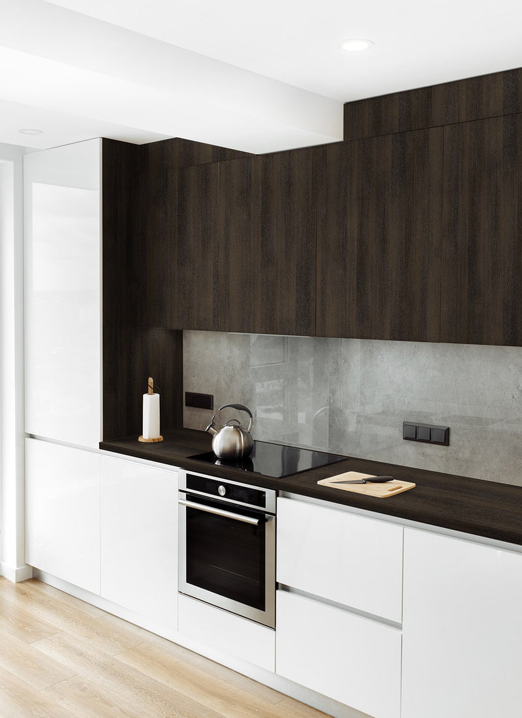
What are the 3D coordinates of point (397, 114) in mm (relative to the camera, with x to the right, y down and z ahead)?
(527, -941, 2697)

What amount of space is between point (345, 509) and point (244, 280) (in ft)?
3.92

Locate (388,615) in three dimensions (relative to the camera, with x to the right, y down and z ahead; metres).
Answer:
(0.45, 0.91, 2.48)

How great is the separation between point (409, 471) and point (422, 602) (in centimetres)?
66

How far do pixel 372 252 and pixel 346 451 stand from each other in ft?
3.21

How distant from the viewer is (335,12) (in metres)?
1.97

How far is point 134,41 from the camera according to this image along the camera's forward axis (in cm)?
217

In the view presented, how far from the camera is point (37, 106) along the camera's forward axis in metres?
2.44

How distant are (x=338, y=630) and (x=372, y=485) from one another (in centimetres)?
55

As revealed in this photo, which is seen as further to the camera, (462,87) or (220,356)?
(220,356)

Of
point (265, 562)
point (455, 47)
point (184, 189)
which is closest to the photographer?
point (455, 47)

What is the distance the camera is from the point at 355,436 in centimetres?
322

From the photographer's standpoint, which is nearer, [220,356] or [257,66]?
[257,66]

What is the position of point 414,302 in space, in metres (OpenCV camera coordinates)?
(0.59, -0.22, 2.69)

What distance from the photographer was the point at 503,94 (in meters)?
2.43

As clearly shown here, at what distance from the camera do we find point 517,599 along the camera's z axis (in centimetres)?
217

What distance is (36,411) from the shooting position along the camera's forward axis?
3891mm

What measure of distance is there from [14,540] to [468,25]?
3.48 meters

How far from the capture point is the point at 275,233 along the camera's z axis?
3111 mm

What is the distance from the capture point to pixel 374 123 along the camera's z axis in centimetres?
277

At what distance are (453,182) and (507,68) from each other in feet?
1.34

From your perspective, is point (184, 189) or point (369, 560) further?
point (184, 189)

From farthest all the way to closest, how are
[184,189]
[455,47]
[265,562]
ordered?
1. [184,189]
2. [265,562]
3. [455,47]
